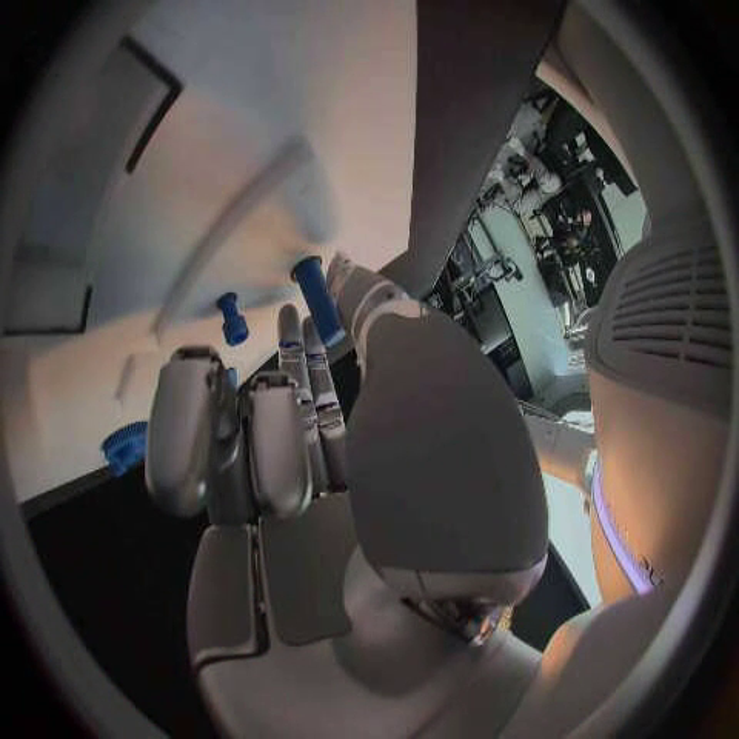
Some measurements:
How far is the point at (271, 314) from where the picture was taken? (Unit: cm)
15.2 cm
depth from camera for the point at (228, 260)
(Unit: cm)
7.7 cm
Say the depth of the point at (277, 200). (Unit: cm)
7.1 cm
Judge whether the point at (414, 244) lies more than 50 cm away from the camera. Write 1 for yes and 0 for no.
0
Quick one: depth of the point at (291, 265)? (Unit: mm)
114 mm
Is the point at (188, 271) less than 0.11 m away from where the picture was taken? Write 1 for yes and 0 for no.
1
